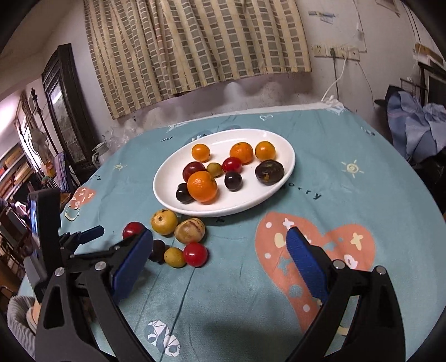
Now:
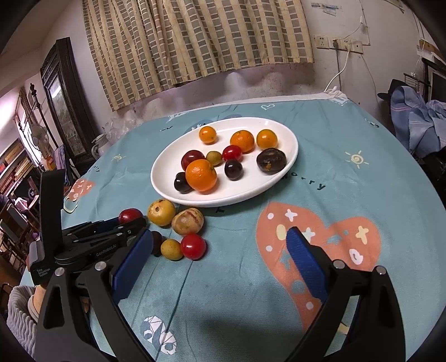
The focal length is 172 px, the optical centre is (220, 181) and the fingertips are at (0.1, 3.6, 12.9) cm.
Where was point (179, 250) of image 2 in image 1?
[182, 258]
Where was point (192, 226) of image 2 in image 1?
[194, 235]
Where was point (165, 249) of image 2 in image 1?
[168, 257]
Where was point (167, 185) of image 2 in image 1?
[170, 195]
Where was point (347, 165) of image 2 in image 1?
[343, 174]
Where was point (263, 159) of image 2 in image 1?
[261, 171]
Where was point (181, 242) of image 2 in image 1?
[183, 250]
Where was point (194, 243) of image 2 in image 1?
[196, 251]
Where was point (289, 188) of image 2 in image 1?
[286, 198]
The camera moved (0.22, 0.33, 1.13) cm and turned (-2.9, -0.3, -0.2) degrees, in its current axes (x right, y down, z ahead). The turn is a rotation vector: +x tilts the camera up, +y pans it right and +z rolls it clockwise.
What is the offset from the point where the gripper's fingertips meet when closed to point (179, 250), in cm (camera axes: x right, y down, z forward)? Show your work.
Same point in image 1: (182, 258)
Lens distortion: small
With the camera's turn undone = (182, 258) rotated by (2.9, 0.3, 0.2) degrees = (183, 248)
Shift in x = 183 - 179 = 4 px, too small to triangulate
Depth by eye: about 18.1 cm
Right of the camera: about -4.7 cm
Down from the camera: about 7.8 cm
From the fingertips = (right, down, depth) - fingertips = (-4.7, 7.8, 18.1) - (0.1, 3.6, 12.9) = (-4.8, 4.2, 5.2) cm
Is that point where the fingertips would close? no
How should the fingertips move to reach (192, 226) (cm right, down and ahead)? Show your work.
Same point in image 1: (194, 235)
Lens distortion: small
With the camera's turn undone = (194, 235) rotated by (2.9, 0.3, 0.2) degrees = (195, 225)
Shift in x = 195 - 192 = 3 px, too small to triangulate
Depth by eye: about 18.7 cm
Right of the camera: about -3.2 cm
Down from the camera: about 5.1 cm
From the fingertips = (right, down, depth) - fingertips = (-3.2, 5.1, 18.7) - (0.1, 3.6, 12.9) = (-3.3, 1.5, 5.8) cm
Is that point where the fingertips would close? no
